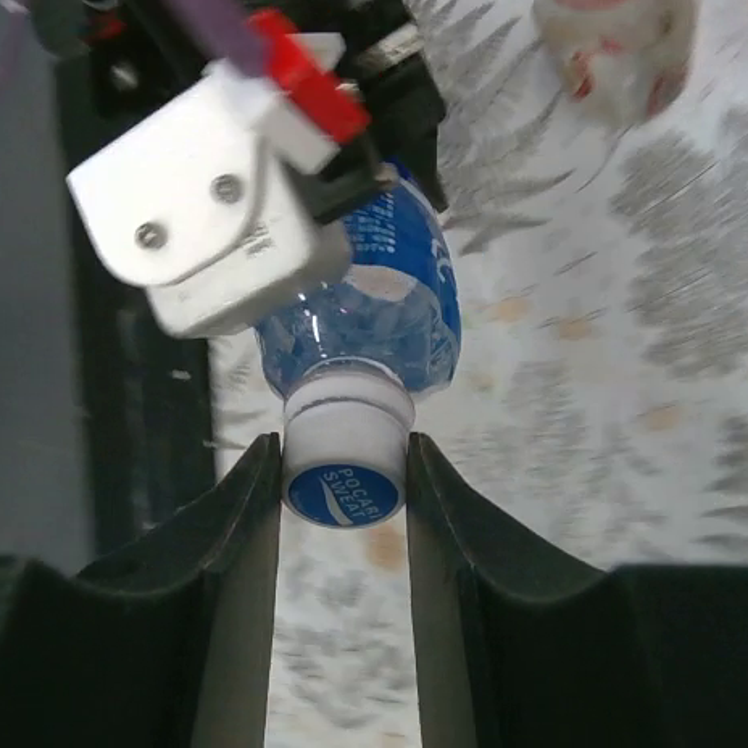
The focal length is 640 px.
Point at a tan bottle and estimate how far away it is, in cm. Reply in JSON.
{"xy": [616, 31], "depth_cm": 23.1}
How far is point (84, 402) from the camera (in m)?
0.479
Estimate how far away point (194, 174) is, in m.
0.127
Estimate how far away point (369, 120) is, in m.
0.166
